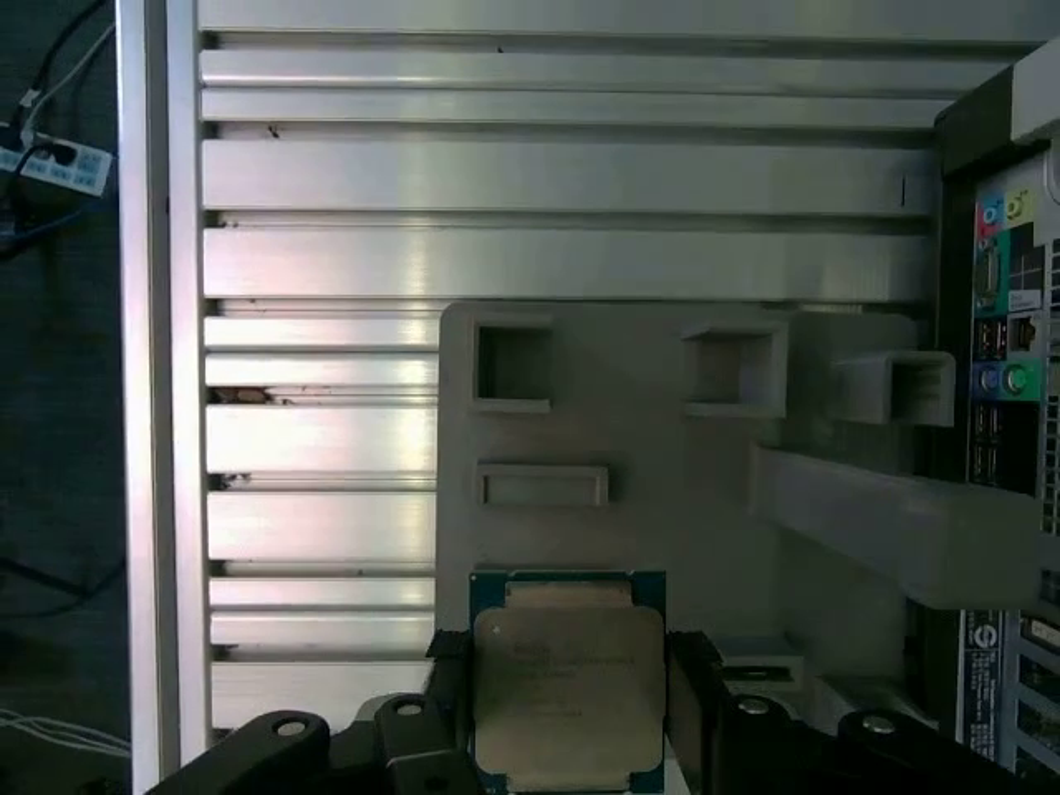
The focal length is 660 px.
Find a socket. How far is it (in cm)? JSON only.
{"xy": [86, 174], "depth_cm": 106.2}
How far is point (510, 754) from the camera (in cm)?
14.1
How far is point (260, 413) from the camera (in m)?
0.30
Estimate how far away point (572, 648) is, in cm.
14.1
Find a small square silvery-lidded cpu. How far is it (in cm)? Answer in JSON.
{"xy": [568, 650], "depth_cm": 14.1}
